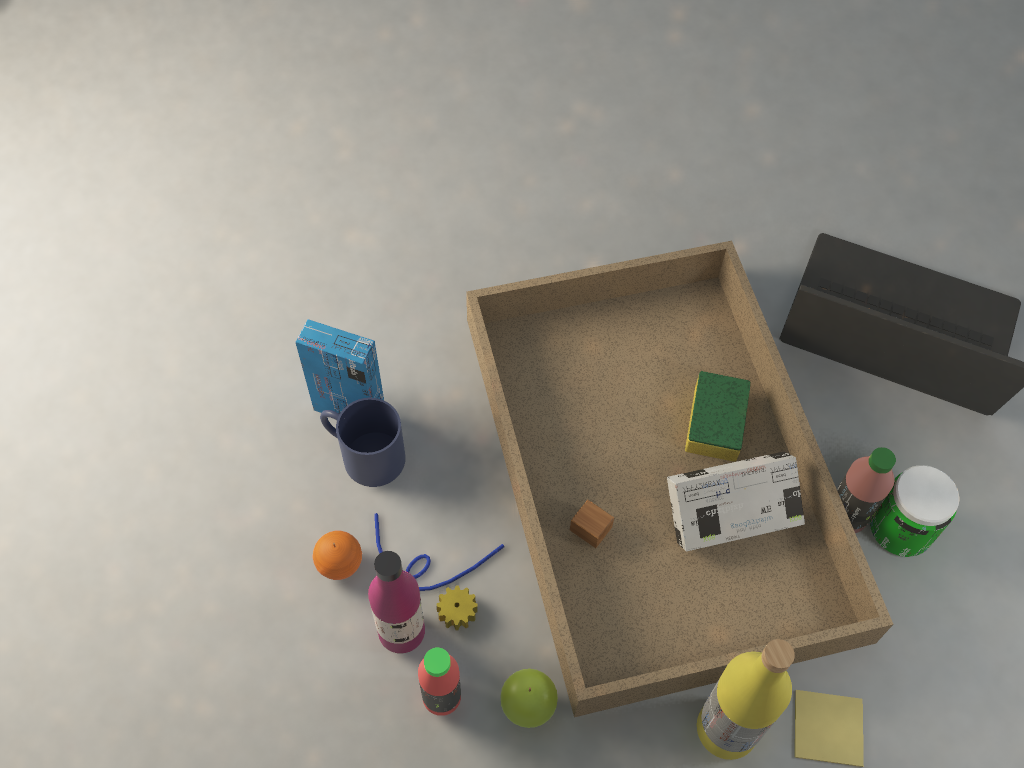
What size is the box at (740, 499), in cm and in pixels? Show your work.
Real size ≈ 17.2 cm
Endpoints: (673, 514), (799, 487)
Apparent size = √((799 − 673)² + (514 − 487)²) = 129 px
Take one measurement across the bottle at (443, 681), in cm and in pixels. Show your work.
Real size ≈ 4.7 cm
Endpoints: (419, 683), (459, 680)
Apparent size = √((459 − 419)² + (683 − 680)²) = 40 px
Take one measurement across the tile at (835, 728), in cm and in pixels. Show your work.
Real size ≈ 8.2 cm
Endpoints: (795, 728), (862, 728)
Apparent size = 862 − 795 = 67 px
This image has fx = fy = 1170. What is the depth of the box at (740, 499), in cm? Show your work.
Depth = focal length × real size ÷ apparent size = 1170 × 17.2 ÷ 129 = 156.0 cm
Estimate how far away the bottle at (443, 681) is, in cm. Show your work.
Depth = focal length × real size ÷ apparent size = 1170 × 4.7 ÷ 40 = 137.5 cm
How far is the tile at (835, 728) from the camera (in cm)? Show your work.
Depth = focal length × real size ÷ apparent size = 1170 × 8.2 ÷ 67 = 143.2 cm
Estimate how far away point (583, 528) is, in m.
1.529
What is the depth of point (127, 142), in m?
1.897
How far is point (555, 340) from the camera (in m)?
1.715
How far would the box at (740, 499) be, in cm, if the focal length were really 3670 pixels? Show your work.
Depth = focal length × real size ÷ apparent size = 3670 × 17.2 ÷ 129 = 489.3 cm
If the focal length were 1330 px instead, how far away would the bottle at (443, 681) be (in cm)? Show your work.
Depth = focal length × real size ÷ apparent size = 1330 × 4.7 ÷ 40 = 156.3 cm
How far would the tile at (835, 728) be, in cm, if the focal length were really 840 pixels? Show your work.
Depth = focal length × real size ÷ apparent size = 840 × 8.2 ÷ 67 = 102.8 cm
